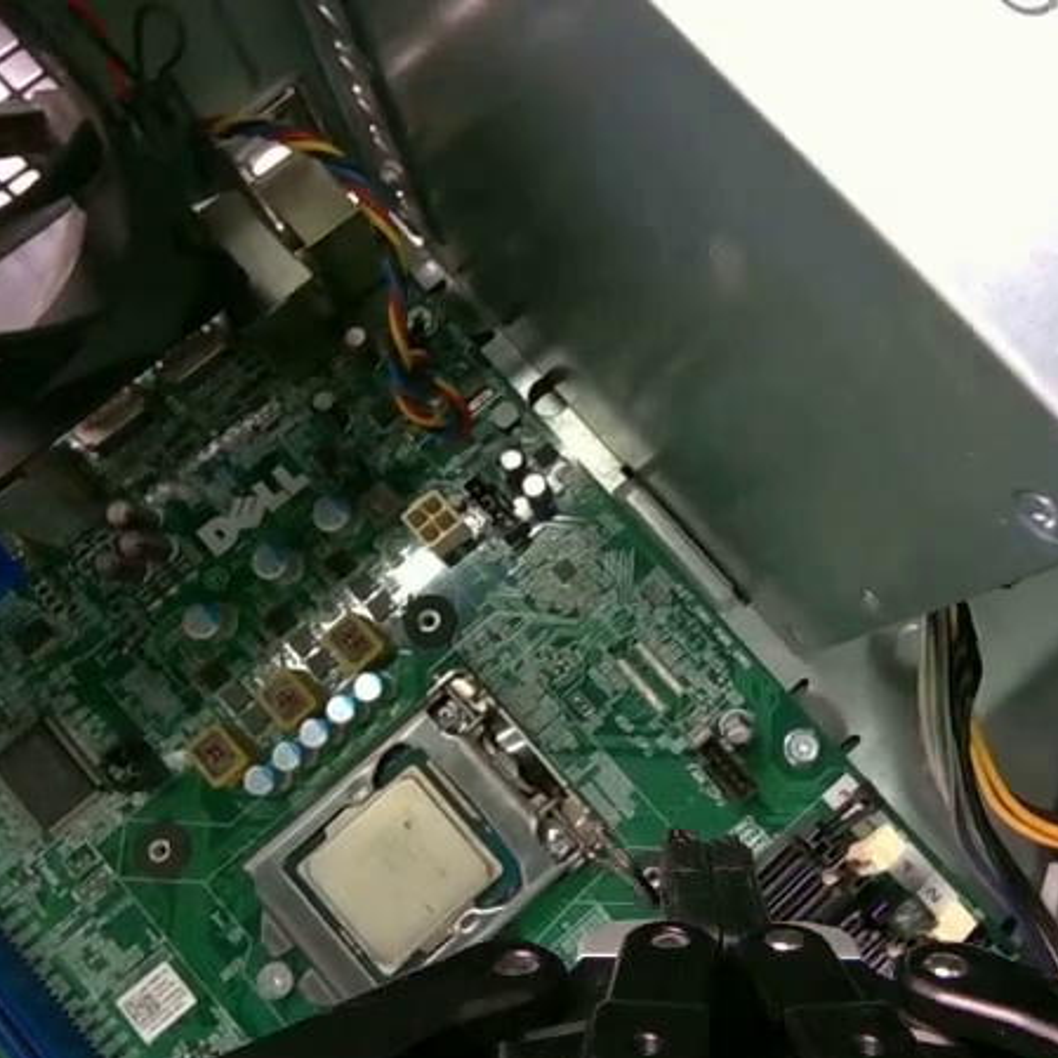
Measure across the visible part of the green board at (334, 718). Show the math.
Real span ≈ 15.8 cm
Opposite edges: (33, 967), (603, 496)
Span in the image = sqrt((603 - 33)^2 + (967 - 496)^2) = 739 px
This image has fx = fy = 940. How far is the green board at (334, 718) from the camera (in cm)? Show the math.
Depth = focal length * real span / span in the image = 940 * 15.8 / 739 = 20.1 cm
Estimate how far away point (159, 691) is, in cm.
20.5
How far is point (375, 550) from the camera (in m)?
0.212
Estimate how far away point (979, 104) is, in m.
0.078
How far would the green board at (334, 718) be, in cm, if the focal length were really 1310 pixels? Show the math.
Depth = focal length * real span / span in the image = 1310 * 15.8 / 739 = 28.0 cm
